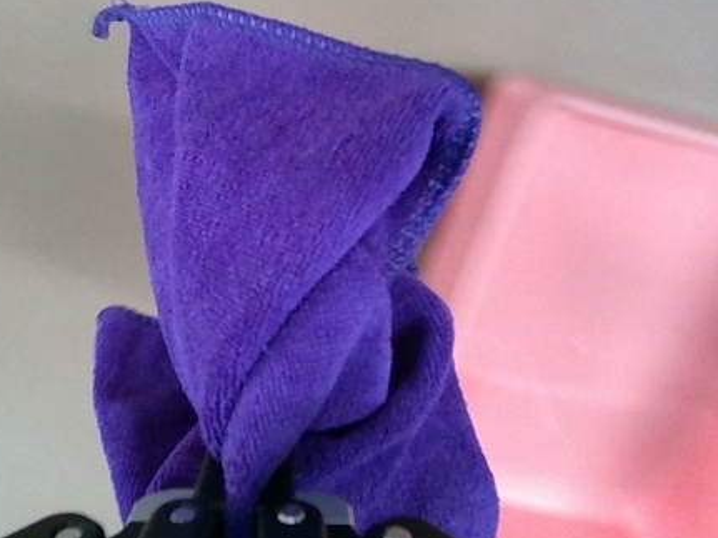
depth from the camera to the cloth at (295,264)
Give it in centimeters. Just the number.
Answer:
13.2
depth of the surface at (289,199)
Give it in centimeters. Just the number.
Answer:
13.5
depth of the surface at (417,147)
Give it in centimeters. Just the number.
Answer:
13.5
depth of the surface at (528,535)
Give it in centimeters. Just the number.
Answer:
48.5
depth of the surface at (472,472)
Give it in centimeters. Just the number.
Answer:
16.2
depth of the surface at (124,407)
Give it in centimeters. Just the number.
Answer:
16.7
